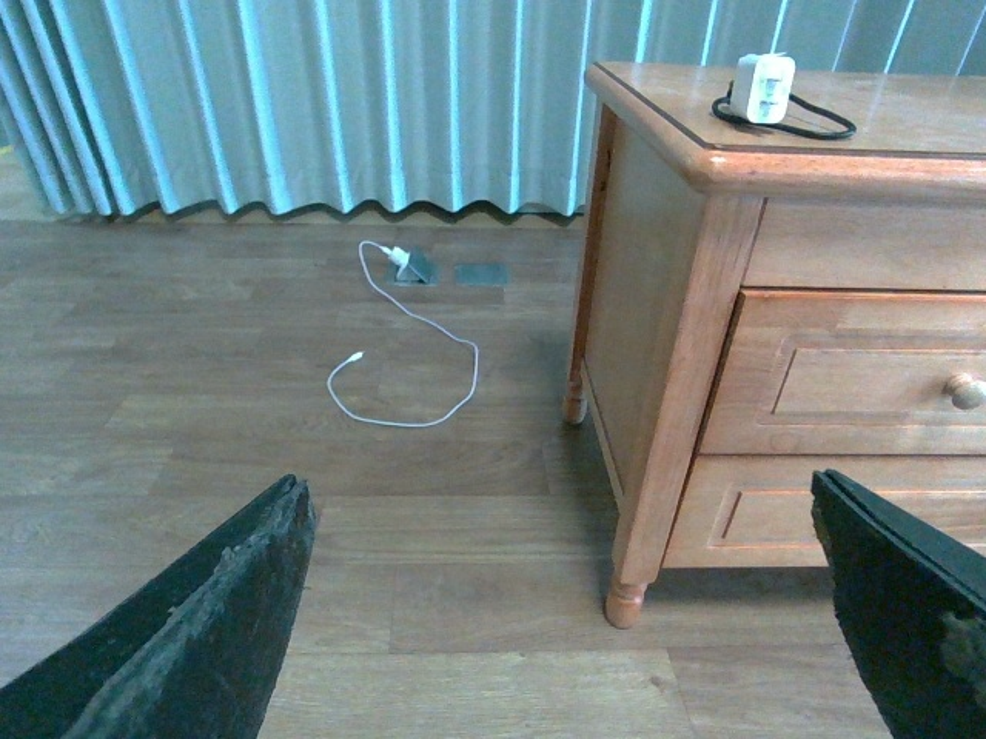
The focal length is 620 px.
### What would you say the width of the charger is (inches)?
1.4in

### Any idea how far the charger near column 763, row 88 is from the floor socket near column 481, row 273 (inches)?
43.8in

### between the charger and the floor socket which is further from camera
the floor socket

